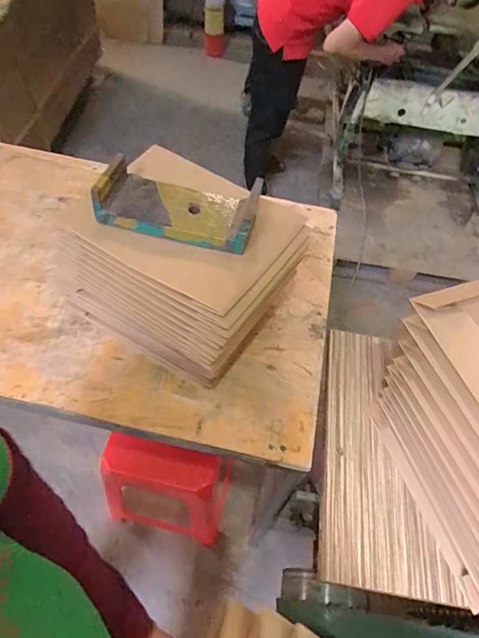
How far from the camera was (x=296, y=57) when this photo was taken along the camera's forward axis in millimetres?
1593

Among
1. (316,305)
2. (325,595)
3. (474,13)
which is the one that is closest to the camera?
(325,595)

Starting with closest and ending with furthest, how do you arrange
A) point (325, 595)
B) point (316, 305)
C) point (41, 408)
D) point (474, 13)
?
point (325, 595), point (41, 408), point (316, 305), point (474, 13)

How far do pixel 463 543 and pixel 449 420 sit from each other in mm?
177

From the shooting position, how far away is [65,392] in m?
0.701

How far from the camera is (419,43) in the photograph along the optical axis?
155.9cm

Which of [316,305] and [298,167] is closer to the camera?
[316,305]

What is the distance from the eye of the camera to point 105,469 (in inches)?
37.75

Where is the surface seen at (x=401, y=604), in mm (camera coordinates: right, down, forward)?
(240, 423, 649)

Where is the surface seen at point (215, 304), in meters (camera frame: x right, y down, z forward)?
(-0.031, -0.019, 0.567)

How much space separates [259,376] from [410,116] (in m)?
1.633

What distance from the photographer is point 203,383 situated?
2.351 feet

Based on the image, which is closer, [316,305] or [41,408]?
[41,408]

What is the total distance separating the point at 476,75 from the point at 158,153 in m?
1.588

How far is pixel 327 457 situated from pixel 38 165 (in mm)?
932

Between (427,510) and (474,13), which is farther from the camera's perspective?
(474,13)

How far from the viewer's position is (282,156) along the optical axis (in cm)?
224.8

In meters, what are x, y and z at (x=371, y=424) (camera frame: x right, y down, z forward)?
(0.222, 0.177, 0.730)

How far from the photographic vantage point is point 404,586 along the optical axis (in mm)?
603

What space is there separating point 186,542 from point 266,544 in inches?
8.99

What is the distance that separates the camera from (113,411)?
2.252 ft

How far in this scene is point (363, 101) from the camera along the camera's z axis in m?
1.830

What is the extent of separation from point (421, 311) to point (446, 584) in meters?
0.383
